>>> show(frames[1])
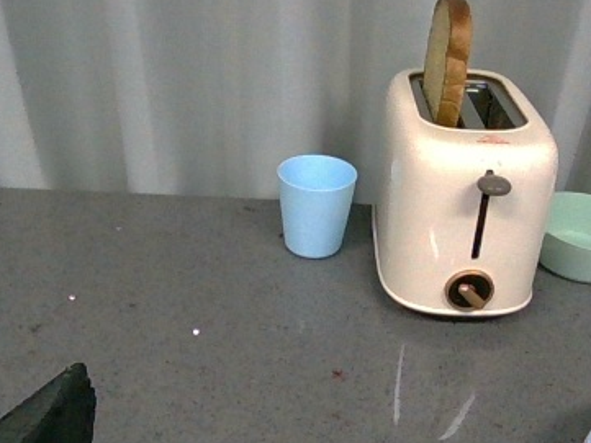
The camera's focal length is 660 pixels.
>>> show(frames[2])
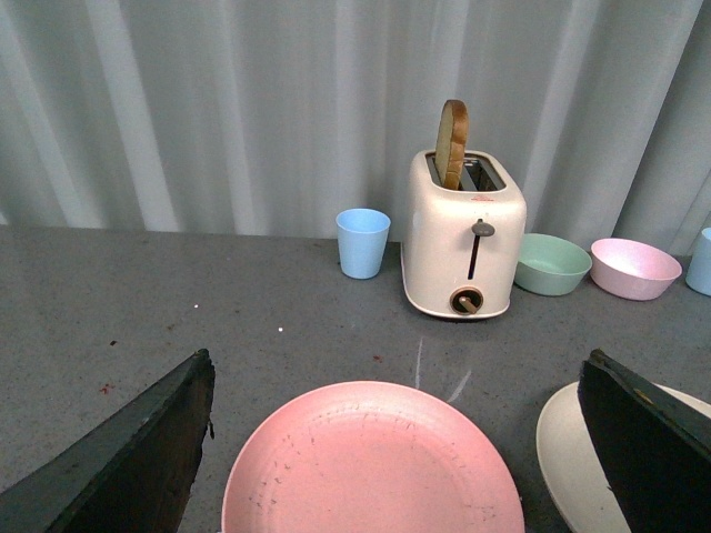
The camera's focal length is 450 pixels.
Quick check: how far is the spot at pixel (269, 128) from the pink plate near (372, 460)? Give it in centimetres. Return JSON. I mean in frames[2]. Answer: {"answer_cm": 51.1}
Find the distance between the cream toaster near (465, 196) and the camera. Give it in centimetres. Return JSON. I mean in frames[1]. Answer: {"answer_cm": 50.3}
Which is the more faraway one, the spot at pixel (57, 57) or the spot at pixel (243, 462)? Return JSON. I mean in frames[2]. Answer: {"answer": "spot at pixel (57, 57)"}
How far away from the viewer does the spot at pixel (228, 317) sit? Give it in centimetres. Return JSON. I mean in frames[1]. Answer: {"answer_cm": 57.0}
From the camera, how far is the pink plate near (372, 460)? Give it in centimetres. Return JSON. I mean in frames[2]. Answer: {"answer_cm": 40.1}
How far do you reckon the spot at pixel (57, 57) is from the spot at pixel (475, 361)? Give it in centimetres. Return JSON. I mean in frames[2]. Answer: {"answer_cm": 71.6}
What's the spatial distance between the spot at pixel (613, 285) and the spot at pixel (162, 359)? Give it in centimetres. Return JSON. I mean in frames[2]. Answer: {"answer_cm": 61.8}
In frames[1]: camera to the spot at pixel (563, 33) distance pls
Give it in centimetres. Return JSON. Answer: {"answer_cm": 66.3}
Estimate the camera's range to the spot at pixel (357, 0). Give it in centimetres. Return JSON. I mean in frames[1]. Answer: {"answer_cm": 68.5}
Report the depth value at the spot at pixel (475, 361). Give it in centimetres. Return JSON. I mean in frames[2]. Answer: {"answer_cm": 51.5}
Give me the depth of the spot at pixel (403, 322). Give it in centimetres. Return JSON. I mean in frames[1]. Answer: {"answer_cm": 57.1}
